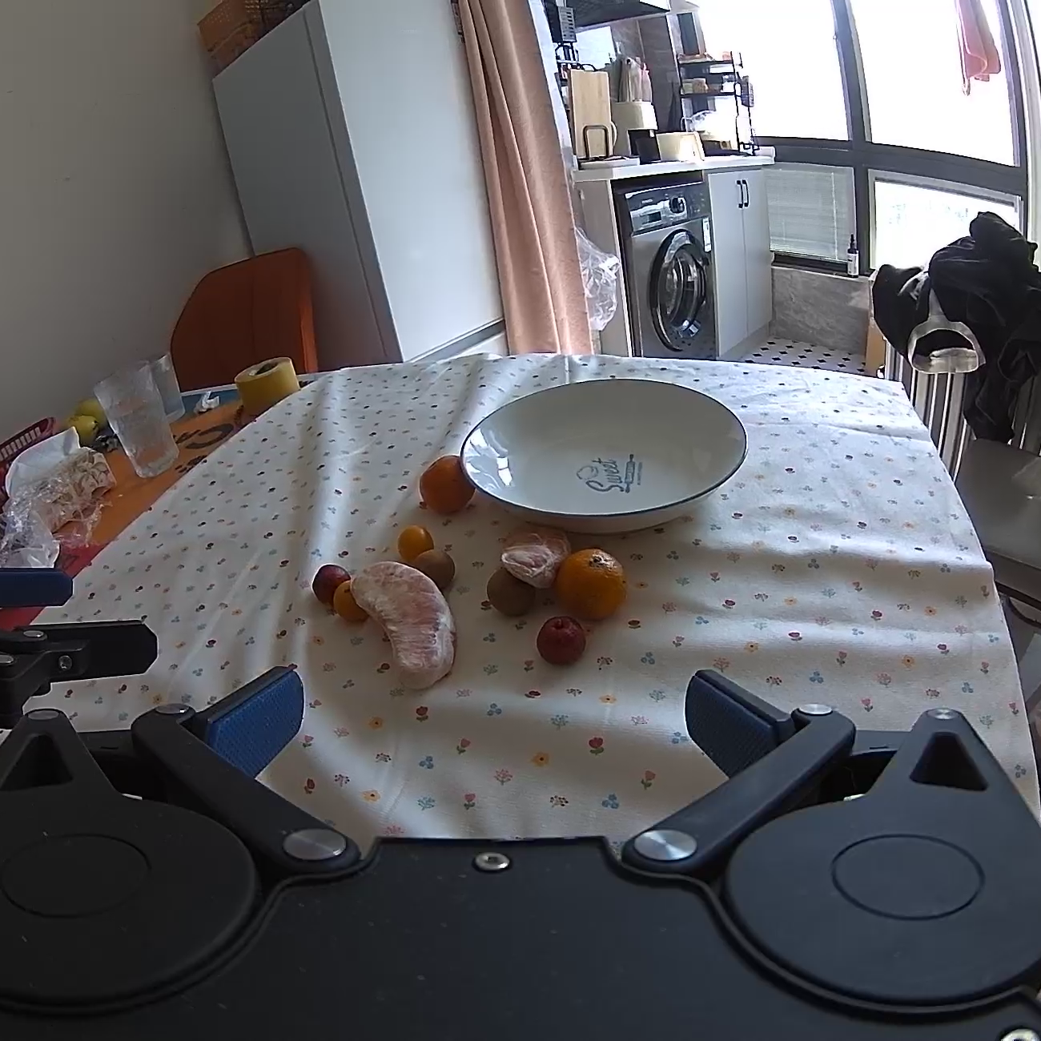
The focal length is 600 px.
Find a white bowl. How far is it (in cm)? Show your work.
Location: (600, 457)
Edges: (466, 473), (746, 438)
Apparent size = sqrt((746 - 466)^2 + (473 - 438)^2) = 282 px
True size: about 20.0 cm
Depth = focal length * true size / apparent size = 600 * 20.0 / 282 = 42.6 cm
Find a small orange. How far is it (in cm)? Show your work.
Location: (592, 576)
Edges: (590, 548), (590, 619)
Apparent size = 619 - 548 = 71 px
True size: about 3.8 cm
Depth = focal length * true size / apparent size = 600 * 3.8 / 71 = 32.1 cm
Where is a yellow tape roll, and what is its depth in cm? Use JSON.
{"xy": [263, 384], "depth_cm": 70.2}
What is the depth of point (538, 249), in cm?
130.9
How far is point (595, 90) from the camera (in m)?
1.455
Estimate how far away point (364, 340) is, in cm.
125.1
